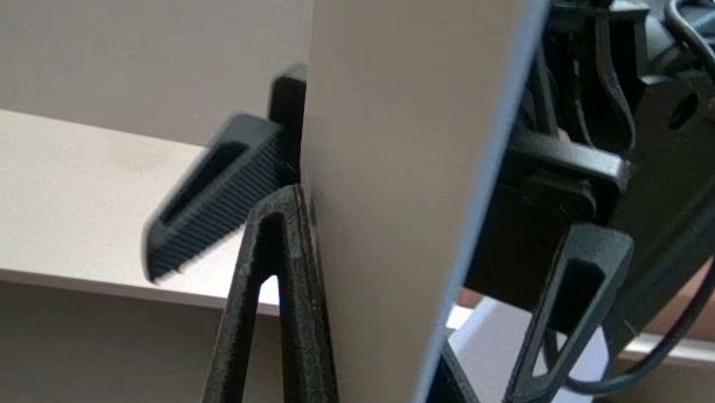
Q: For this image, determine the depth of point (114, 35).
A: Somewhere near 115.6 cm.
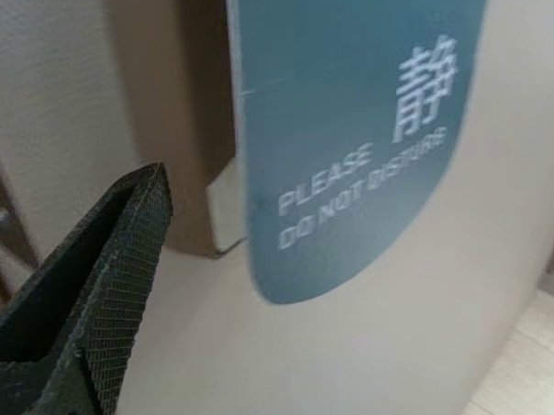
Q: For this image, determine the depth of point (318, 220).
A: Somewhere near 15.4 cm.
